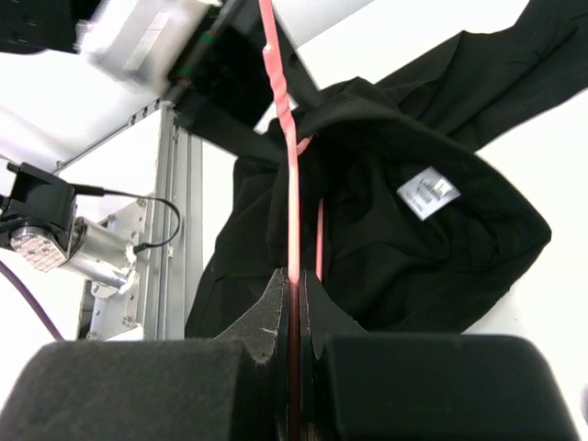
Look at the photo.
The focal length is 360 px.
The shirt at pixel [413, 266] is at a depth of 10 inches.
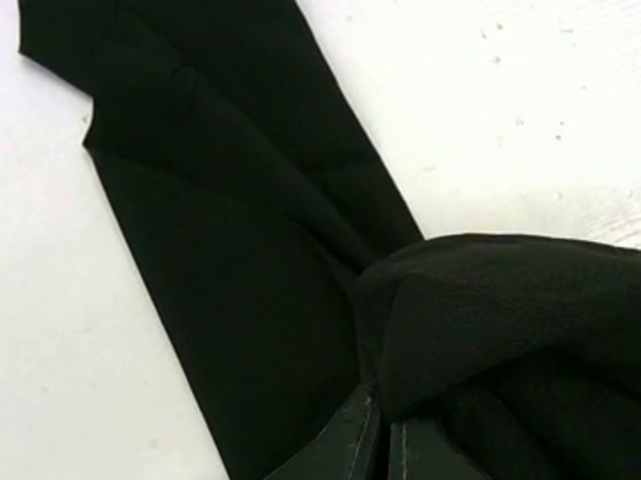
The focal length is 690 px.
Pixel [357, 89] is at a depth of 13 inches.
